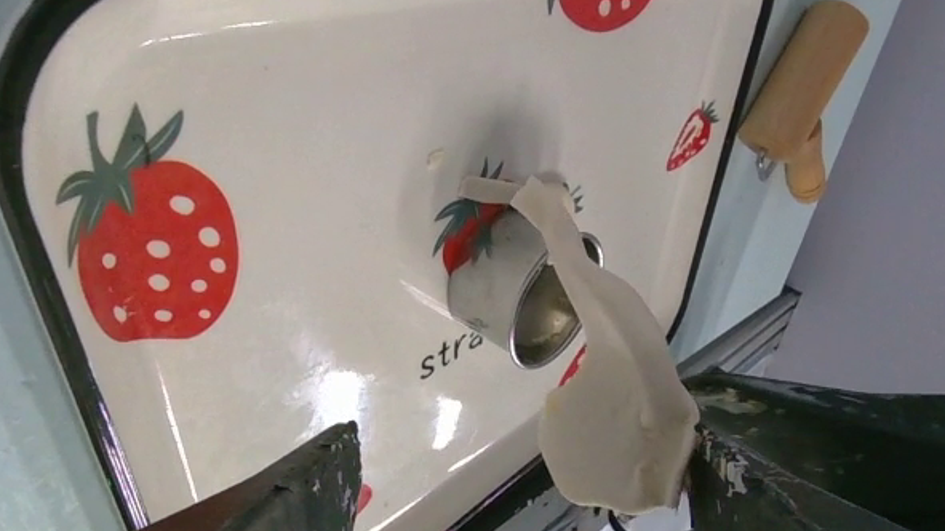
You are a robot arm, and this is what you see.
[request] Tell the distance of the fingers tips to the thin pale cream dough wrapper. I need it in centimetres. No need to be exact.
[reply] ~2 centimeters
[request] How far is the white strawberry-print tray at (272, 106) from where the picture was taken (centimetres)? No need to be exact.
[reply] ~18 centimeters
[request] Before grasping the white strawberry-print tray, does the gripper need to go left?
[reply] yes
